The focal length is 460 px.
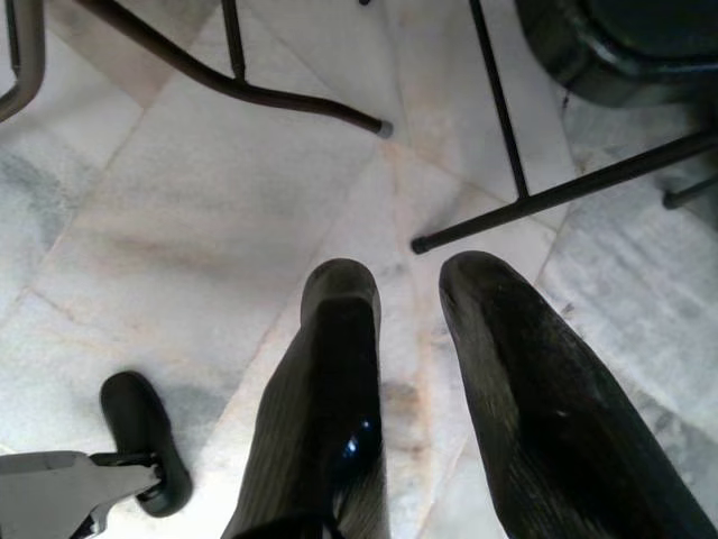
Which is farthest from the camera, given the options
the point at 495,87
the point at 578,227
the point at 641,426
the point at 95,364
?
the point at 578,227

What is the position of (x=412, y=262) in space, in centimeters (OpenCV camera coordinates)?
(8.0, 0.0, 68.6)

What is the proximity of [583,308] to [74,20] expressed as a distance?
896 millimetres

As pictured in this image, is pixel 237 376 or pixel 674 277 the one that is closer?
pixel 237 376

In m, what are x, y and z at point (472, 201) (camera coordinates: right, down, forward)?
(0.177, -0.095, 0.706)

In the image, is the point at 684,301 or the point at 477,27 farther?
the point at 684,301

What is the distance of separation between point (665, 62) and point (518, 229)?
1.408 feet

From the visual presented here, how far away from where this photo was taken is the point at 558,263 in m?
0.720

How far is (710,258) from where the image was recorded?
2.482ft

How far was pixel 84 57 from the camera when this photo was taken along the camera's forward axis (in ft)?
2.192

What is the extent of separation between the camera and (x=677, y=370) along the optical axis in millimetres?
726

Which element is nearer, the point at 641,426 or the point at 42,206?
the point at 641,426

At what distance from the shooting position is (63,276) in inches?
24.99

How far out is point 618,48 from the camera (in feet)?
0.952

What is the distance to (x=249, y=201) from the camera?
0.669 m

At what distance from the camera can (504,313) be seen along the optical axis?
7.1 centimetres

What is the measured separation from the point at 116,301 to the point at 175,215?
0.148 metres

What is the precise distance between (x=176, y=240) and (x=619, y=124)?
29.43 inches

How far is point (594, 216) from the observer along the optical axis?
29.12 inches

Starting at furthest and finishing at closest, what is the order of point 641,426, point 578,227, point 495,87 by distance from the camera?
point 578,227 → point 495,87 → point 641,426

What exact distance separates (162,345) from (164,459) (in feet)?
0.494

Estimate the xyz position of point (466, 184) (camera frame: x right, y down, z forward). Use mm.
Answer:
(167, -121, 707)

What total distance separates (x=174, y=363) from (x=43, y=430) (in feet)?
0.629
